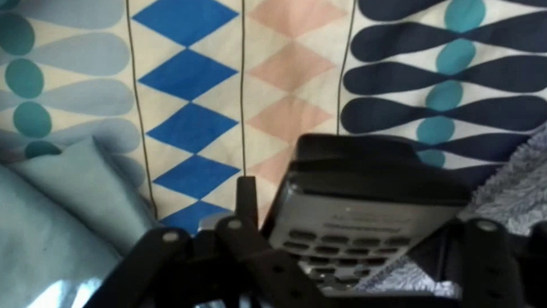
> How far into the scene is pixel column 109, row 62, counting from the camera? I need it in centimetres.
17.3 centimetres.
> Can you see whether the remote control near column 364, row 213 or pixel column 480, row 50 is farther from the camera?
Pixel column 480, row 50.
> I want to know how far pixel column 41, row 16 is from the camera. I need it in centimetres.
16.3 centimetres.
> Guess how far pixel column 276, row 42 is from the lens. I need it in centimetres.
17.8 centimetres.
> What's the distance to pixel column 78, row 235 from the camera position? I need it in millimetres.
186 millimetres.
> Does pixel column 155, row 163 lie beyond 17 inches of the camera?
Nope.
